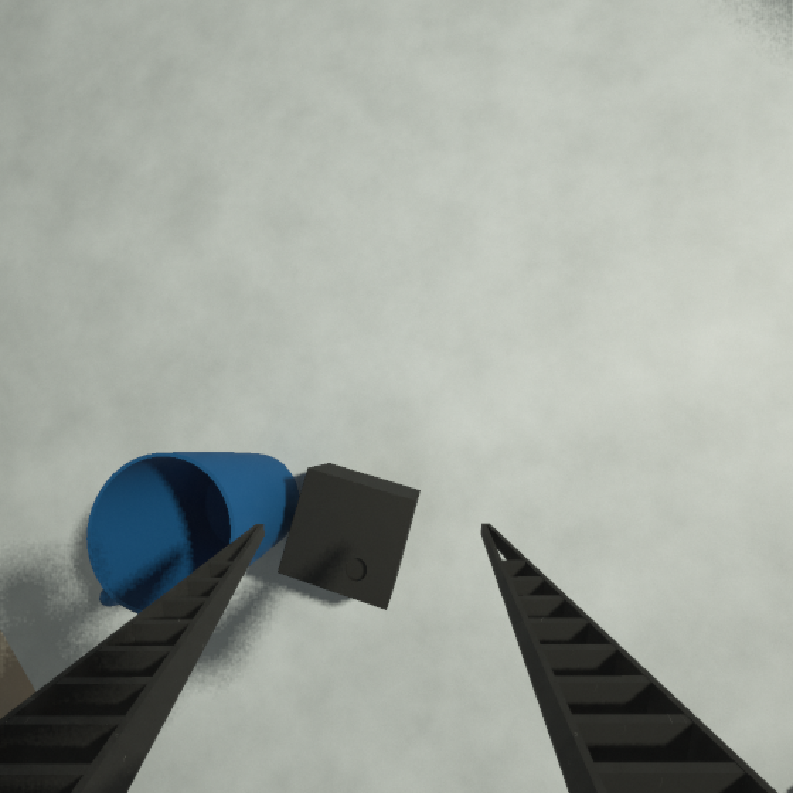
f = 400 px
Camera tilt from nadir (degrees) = 9
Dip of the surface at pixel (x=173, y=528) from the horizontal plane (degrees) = 87
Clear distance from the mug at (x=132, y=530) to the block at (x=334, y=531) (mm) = 10
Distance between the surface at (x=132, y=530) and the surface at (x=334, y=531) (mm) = 116
